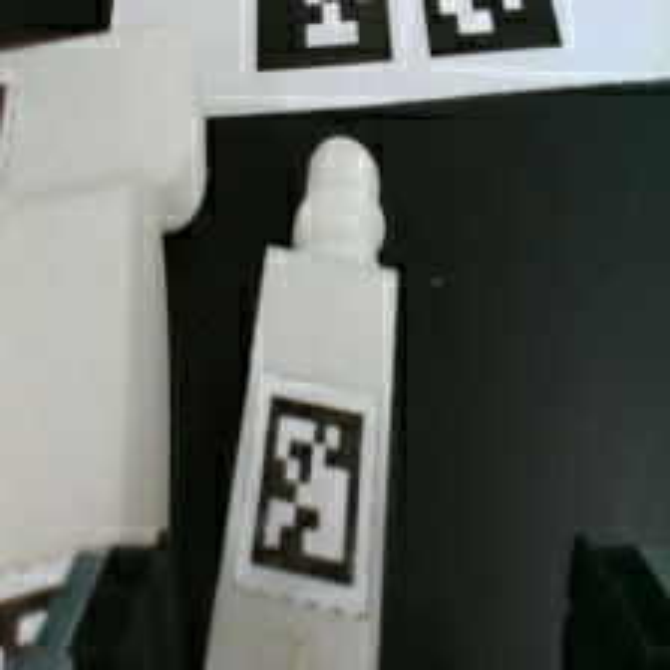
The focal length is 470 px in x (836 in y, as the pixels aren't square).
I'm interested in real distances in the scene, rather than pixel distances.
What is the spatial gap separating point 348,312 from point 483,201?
6.7cm

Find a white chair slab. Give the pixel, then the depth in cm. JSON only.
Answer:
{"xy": [85, 300], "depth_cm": 11.0}

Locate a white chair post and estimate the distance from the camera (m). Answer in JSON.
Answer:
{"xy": [309, 450], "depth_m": 0.096}

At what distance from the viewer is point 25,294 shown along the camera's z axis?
11.0 centimetres

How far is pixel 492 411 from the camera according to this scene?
0.431 feet

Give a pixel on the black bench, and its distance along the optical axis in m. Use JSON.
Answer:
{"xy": [509, 360], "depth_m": 0.136}

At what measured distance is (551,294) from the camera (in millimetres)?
142

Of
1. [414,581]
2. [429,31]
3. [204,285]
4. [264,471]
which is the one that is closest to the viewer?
[264,471]

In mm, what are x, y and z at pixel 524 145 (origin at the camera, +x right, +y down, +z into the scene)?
(62, -35, 158)

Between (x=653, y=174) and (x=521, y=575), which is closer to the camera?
(x=521, y=575)

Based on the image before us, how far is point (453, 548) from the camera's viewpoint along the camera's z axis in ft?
0.40

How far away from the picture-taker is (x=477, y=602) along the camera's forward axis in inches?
4.60

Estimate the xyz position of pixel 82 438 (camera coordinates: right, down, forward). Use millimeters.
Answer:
(-55, 13, 101)

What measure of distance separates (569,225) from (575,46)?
1.86 inches

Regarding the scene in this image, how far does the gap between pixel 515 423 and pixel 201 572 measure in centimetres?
8.6

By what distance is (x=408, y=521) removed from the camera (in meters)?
0.12

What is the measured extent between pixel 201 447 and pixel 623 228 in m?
0.13

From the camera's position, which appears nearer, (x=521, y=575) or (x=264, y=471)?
(x=264, y=471)

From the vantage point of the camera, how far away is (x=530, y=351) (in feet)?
0.45

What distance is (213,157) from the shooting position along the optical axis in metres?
0.15
